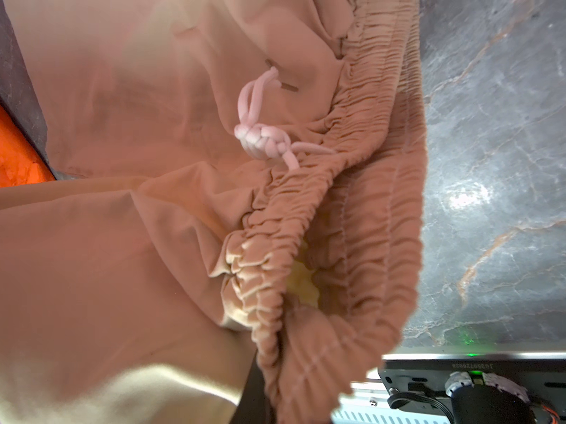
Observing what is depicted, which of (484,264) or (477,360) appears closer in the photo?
(484,264)

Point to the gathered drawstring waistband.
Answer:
(345, 220)

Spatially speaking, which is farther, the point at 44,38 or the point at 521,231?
the point at 44,38

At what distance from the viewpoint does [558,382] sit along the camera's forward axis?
23.8 centimetres

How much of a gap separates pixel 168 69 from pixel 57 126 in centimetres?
25.8

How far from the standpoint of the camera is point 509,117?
0.169m

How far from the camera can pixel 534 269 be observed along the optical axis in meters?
0.202

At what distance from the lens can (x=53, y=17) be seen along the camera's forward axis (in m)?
0.283

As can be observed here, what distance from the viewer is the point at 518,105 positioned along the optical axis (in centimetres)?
16.5

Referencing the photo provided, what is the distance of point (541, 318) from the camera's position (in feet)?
0.706

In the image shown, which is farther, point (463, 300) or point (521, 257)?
point (463, 300)

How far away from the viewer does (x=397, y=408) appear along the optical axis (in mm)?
322

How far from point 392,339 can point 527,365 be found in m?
0.275

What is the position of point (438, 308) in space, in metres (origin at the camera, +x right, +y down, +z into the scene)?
(0.156, 0.091, 0.248)

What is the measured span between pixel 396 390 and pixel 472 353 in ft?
0.352

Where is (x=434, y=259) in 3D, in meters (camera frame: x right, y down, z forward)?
(0.141, 0.041, 0.229)

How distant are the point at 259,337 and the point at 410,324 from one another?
25.3 centimetres

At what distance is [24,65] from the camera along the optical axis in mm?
339
